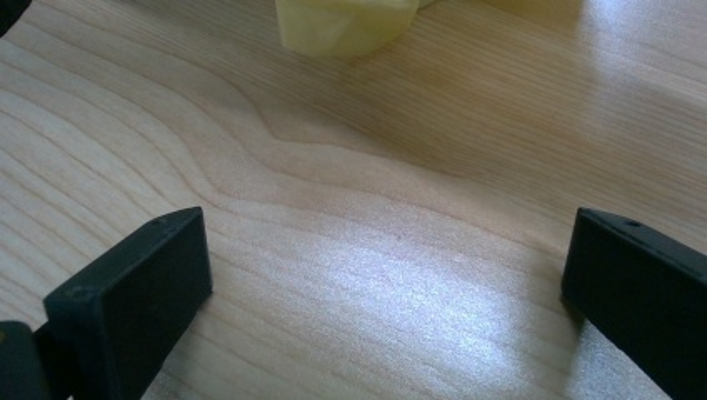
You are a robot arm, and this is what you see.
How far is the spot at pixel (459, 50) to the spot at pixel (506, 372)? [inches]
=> 4.4
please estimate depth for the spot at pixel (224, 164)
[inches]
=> 4.6
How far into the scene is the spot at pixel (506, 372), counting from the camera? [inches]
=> 3.6
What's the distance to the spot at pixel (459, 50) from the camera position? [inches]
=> 5.4
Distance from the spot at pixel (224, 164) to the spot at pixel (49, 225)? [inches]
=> 2.1
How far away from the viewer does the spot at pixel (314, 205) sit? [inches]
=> 4.4
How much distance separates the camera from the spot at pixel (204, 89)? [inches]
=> 5.1
